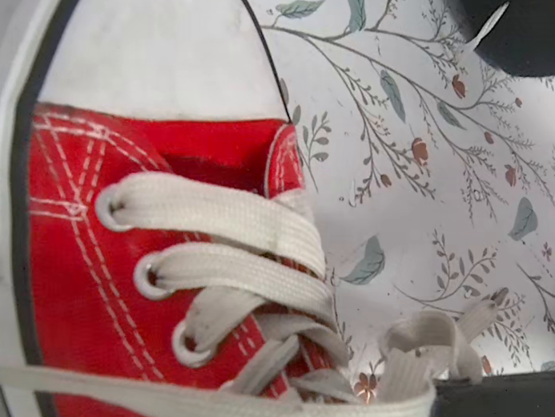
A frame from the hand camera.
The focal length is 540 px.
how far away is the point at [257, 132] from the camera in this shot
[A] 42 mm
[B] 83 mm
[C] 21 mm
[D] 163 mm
D
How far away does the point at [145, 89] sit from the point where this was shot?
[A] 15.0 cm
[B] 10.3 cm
A
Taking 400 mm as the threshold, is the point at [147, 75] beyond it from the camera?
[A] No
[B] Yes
A
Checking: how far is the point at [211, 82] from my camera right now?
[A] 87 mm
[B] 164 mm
B
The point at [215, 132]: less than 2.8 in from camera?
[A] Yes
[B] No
B
